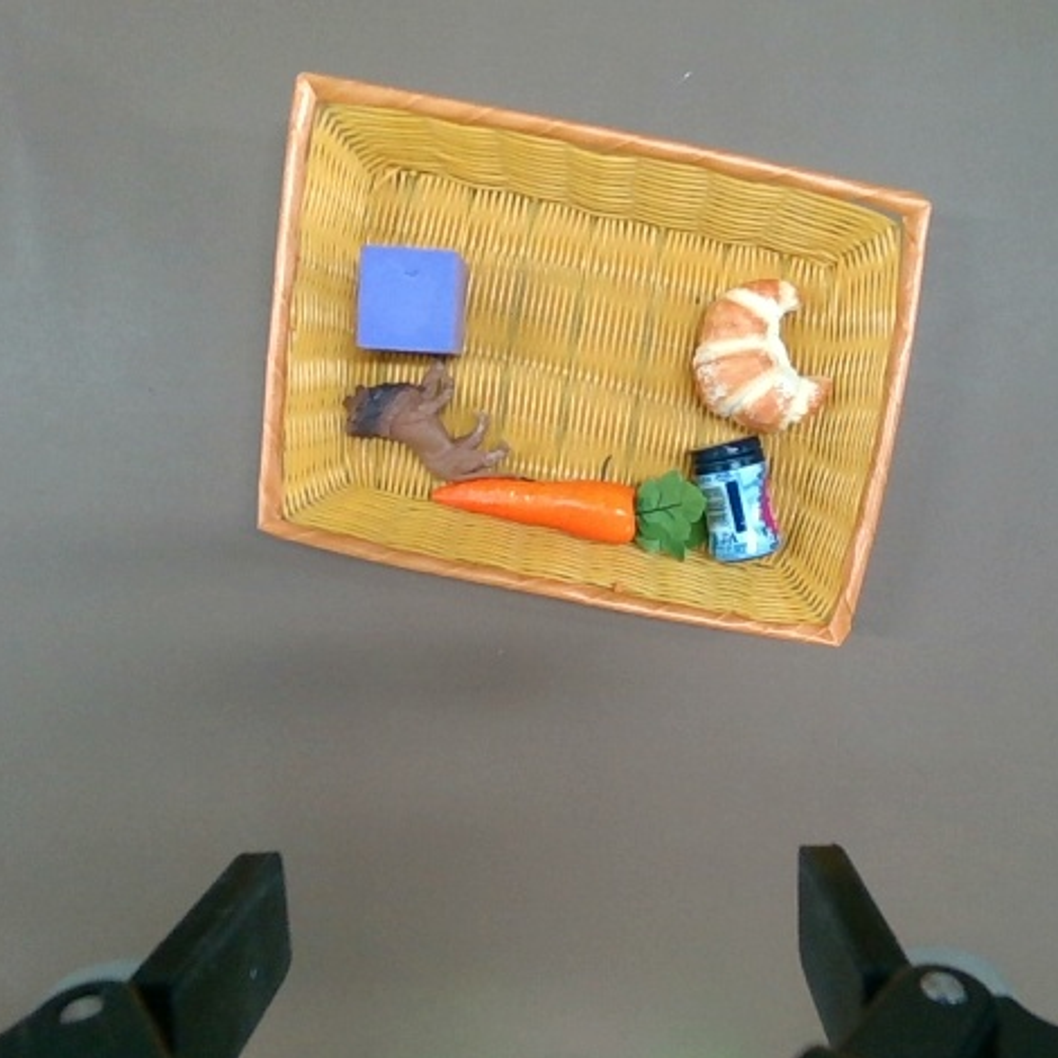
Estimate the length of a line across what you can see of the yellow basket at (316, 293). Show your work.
Real size ≈ 28.5 cm
Opposite edges: (531, 591), (620, 136)
Size in the image = √((620 − 531)² + (591 − 136)²) = 464 px
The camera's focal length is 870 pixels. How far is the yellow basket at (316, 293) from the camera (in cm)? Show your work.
Depth = focal length × real size / size in the image = 870 × 28.5 / 464 = 53.4 cm
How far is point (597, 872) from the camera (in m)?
0.65
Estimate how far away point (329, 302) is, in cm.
56.8
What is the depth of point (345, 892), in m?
0.65
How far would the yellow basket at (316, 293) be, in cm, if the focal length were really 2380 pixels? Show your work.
Depth = focal length × real size / size in the image = 2380 × 28.5 / 464 = 146.2 cm
